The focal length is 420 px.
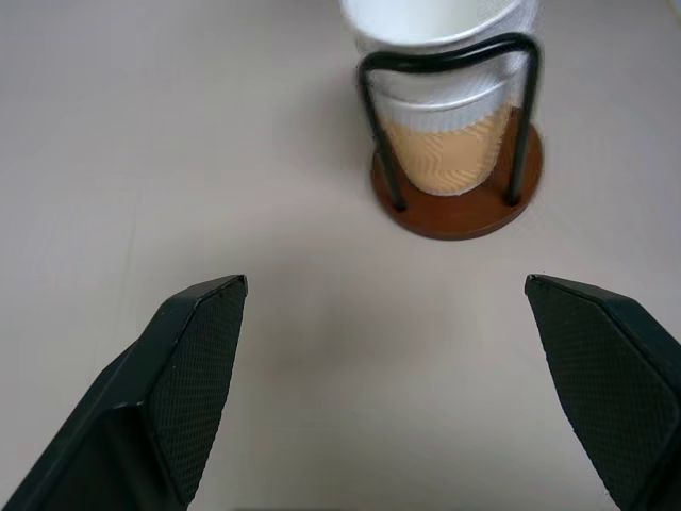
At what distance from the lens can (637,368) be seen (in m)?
0.064

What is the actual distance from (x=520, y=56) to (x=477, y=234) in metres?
0.098

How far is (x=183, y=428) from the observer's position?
6.7 centimetres

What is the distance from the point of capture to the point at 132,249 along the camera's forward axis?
0.979 ft

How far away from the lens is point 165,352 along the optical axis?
64mm

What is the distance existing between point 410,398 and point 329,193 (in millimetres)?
136

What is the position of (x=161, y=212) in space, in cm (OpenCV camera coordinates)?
(-13.0, -3.3, 30.4)

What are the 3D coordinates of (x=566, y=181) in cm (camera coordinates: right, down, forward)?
(12.9, -4.3, 23.8)

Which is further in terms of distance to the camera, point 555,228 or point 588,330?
point 555,228

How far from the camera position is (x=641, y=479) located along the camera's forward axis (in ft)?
0.210

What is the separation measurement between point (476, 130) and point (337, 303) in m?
0.115

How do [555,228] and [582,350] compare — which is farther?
[555,228]

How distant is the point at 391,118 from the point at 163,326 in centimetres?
15.4

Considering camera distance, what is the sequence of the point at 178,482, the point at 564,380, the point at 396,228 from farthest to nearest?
the point at 396,228, the point at 564,380, the point at 178,482

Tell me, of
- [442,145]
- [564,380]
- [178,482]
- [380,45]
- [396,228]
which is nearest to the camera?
[178,482]

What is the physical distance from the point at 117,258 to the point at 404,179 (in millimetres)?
210

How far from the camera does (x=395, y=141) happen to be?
213mm

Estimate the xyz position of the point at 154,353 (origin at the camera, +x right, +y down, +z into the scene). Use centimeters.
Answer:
(-2.9, 1.5, 6.4)

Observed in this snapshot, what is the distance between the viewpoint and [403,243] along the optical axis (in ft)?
0.812

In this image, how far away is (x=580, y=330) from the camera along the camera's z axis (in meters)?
0.080

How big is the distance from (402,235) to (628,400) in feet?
0.614

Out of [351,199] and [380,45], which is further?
[351,199]

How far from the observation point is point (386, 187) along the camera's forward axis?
258mm
